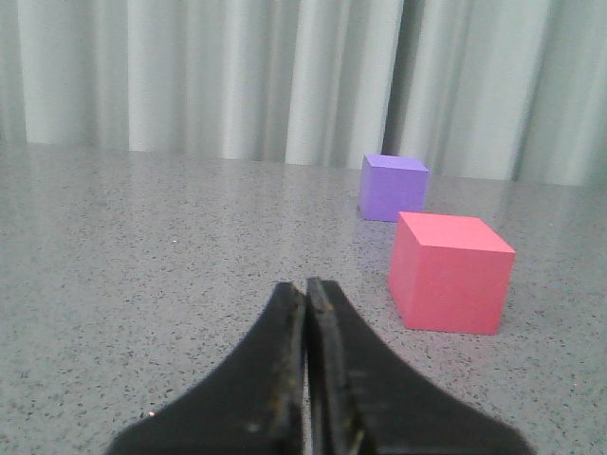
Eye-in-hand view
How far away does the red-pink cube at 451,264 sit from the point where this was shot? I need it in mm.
It's about 290 millimetres away.
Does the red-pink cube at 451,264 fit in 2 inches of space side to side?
no
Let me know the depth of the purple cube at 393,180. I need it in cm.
It's 48.3 centimetres away.
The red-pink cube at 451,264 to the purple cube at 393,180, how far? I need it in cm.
20.3 centimetres or so.
